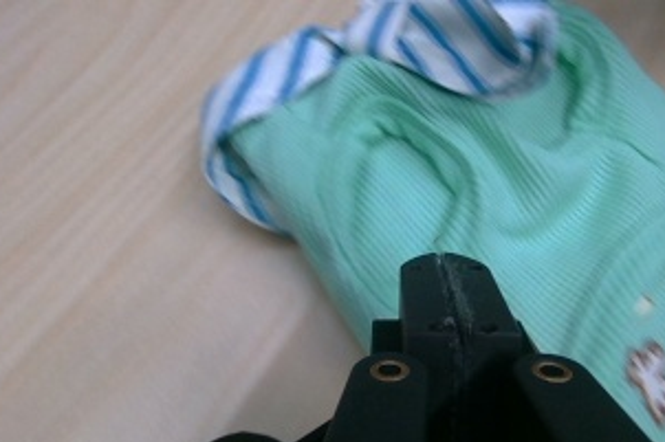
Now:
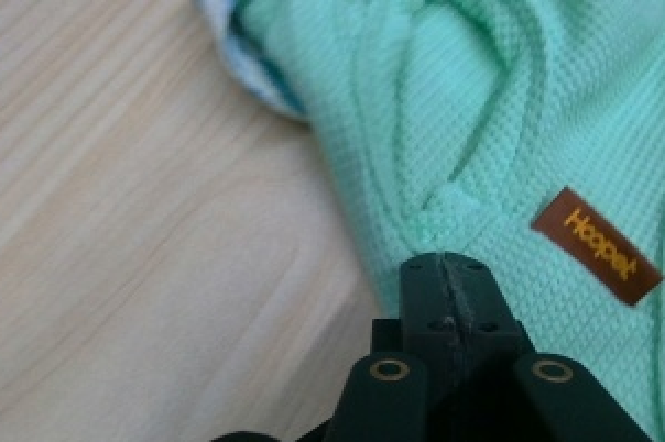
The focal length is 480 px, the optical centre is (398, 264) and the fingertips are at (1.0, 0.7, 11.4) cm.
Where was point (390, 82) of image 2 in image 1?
[351, 187]
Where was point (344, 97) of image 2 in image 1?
[318, 195]
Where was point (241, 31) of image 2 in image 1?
[227, 148]
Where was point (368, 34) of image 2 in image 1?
[334, 154]
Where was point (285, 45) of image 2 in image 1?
[264, 159]
